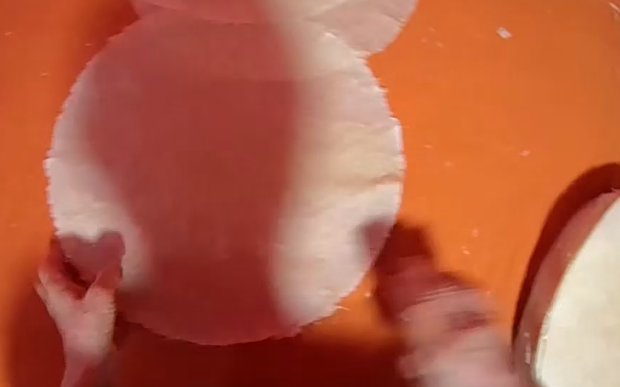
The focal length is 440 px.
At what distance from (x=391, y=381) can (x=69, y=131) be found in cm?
42.7

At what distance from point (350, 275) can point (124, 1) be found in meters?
0.40

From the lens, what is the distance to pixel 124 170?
418mm

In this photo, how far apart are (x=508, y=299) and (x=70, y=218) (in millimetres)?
478

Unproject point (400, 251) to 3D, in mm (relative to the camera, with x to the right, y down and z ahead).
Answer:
(92, 59, 439)

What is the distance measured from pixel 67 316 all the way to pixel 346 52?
0.39 metres

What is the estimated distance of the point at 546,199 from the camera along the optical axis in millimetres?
475

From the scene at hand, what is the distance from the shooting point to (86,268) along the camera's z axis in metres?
0.39

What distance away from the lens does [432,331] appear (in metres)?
0.28

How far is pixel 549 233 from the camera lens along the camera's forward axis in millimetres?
458

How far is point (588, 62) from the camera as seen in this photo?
53.3 cm

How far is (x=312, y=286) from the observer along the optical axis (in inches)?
16.47

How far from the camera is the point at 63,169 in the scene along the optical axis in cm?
41.0

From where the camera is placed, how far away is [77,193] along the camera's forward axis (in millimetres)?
408

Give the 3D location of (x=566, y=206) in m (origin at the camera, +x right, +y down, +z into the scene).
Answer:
(0.316, 0.019, 0.473)

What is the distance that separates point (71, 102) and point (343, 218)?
319 mm

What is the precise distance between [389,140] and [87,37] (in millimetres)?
364

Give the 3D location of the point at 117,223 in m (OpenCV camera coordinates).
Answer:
(-0.192, 0.031, 0.407)
